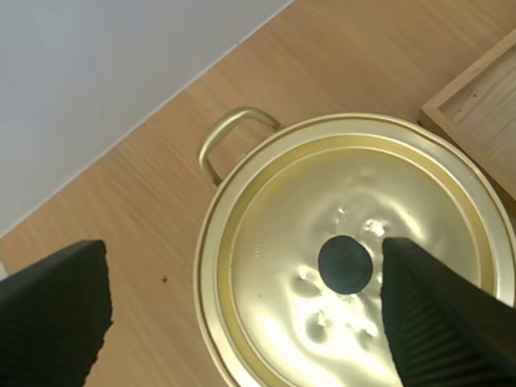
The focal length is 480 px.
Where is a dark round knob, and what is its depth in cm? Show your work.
Position in the image: (345, 262)
Edge pixels: (346, 236), (346, 293)
Apparent span = 293 - 236 = 57 px
Real span ≈ 2.7 cm
Distance = focal length · real span / apparent span = 480 · 2.7 / 57 = 22.7 cm
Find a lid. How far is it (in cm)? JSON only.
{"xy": [299, 222], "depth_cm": 27.0}
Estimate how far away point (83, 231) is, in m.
0.372
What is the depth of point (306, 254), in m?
0.260
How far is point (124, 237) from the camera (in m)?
0.364
